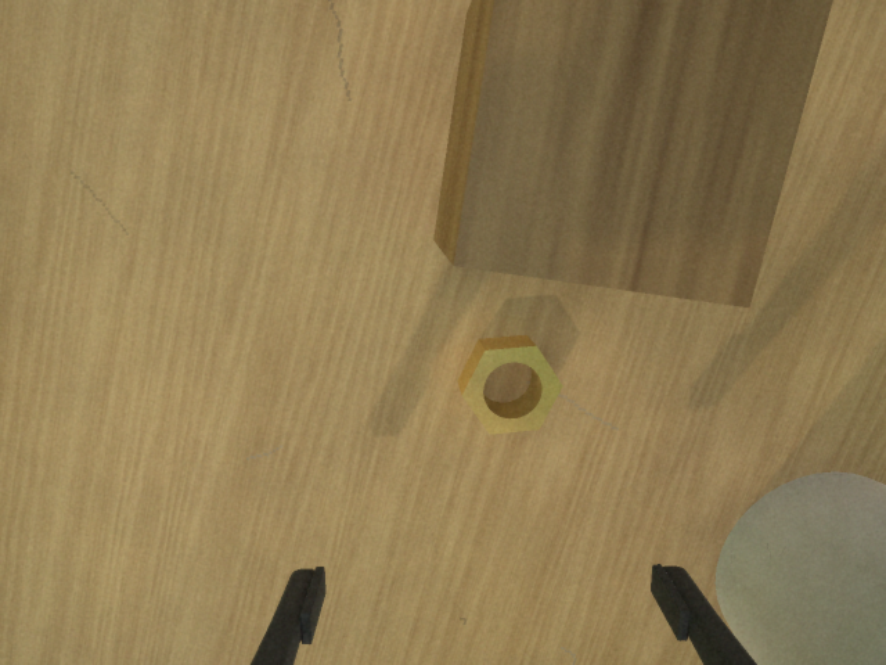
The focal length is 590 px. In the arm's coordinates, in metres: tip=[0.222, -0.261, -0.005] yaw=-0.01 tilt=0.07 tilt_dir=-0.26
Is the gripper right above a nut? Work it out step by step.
Nut: at (525, 405)
Where the gripper would land: (471, 506)
Error right in the picture ≈ 0.011 m
Error up in the picture ≈ 0.028 m
Picture right, in the arm's axes = (cos(yaw), sin(yaw)) = (cos(-0.01), sin(-0.01)) = (1.000, -0.010)
Picture up, in the arm's axes = (-sin(yaw), cos(yaw)) = (0.010, 1.000)
Move = error right × picture right + error up × picture up = 0.011 × (1.000, -0.010) + 0.028 × (0.010, 1.000) = (0.011, 0.028) m
Target = tip + move = (0.222, -0.261) + (0.011, 0.028) = (0.233, -0.233) m
Distance to move = √(0.011² + 0.028²) = 0.030 m
Lined up (within 0.02 m)? 0.030 ≥ 0.02, so no
